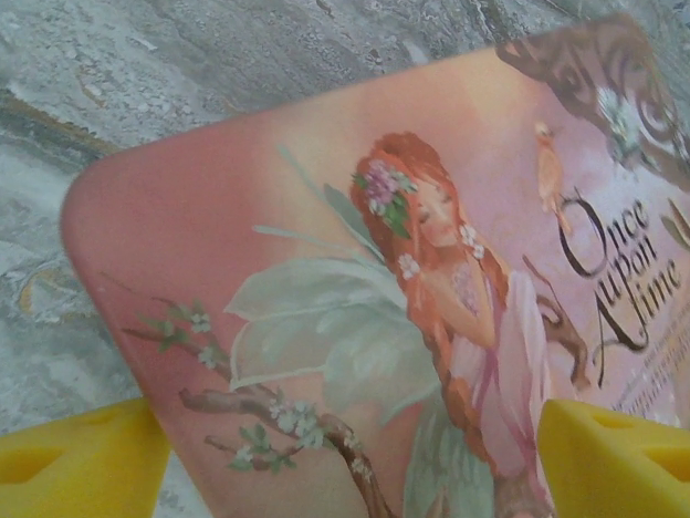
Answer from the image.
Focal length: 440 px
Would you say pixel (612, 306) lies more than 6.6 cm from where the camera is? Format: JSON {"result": true}
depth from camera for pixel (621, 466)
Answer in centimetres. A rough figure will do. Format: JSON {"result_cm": 7}
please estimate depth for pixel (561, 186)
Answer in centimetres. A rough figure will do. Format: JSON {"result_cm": 14}
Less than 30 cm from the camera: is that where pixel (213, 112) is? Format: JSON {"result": true}
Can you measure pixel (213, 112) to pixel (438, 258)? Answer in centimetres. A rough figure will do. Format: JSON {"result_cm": 12}
